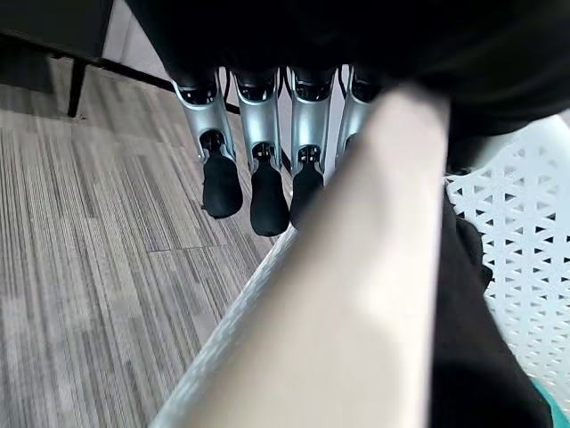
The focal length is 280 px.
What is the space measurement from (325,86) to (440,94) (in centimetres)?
5.3

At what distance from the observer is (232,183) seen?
0.388ft

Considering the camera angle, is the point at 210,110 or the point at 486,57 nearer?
the point at 486,57

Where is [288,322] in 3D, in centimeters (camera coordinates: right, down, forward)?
(-0.1, 2.0, 6.0)

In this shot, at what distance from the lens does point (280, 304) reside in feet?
0.208

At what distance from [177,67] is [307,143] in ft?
0.198

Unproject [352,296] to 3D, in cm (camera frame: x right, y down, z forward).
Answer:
(1.0, 1.1, 4.4)

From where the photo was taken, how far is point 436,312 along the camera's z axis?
0.138ft

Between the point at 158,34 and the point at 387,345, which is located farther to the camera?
the point at 158,34

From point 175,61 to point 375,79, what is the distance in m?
0.053

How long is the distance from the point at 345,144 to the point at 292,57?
0.177ft

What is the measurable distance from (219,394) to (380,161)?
0.190ft

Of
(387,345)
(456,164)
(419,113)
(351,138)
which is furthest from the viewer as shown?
(351,138)

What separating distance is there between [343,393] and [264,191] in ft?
0.287

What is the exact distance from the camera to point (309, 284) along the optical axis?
6.4 centimetres

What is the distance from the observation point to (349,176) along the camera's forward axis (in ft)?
0.163

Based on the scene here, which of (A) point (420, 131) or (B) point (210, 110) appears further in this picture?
(B) point (210, 110)

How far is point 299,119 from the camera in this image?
119 millimetres

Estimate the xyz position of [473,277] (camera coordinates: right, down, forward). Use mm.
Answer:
(31, 8, 48)

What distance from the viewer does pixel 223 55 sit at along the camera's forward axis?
6.7cm

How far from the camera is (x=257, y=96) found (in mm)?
109

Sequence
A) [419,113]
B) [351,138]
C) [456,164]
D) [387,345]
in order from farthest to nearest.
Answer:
[351,138]
[456,164]
[419,113]
[387,345]

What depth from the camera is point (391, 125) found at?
0.057 metres
